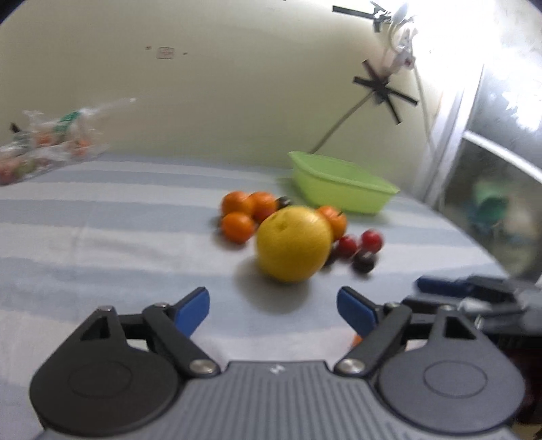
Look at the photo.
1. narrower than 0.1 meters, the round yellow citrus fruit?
Yes
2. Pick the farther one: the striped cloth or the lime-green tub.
The lime-green tub sits farther back.
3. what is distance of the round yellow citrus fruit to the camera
0.199 meters, roughly.
